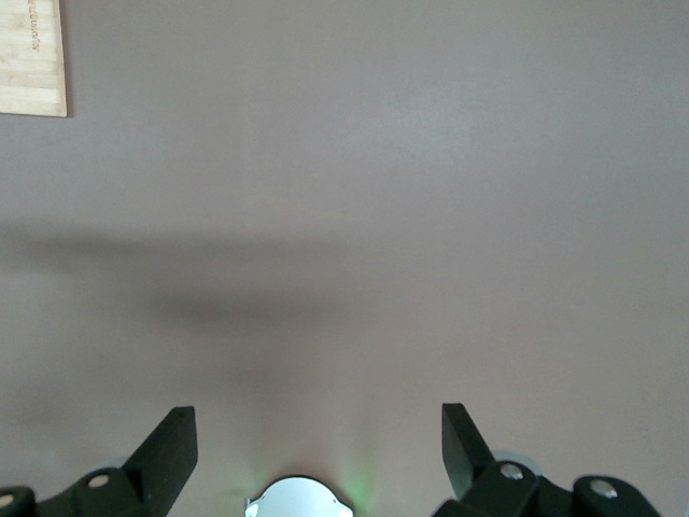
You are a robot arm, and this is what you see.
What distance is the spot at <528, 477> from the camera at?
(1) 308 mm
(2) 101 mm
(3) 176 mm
(2)
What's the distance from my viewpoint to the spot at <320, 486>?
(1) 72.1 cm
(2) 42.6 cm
(1)
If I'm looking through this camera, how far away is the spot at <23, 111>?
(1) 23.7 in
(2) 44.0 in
(1)
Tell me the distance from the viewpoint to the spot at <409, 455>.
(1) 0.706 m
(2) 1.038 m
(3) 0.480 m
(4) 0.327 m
(1)
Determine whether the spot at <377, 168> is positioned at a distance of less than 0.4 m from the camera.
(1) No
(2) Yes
(1)
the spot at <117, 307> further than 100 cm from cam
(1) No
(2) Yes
(1)
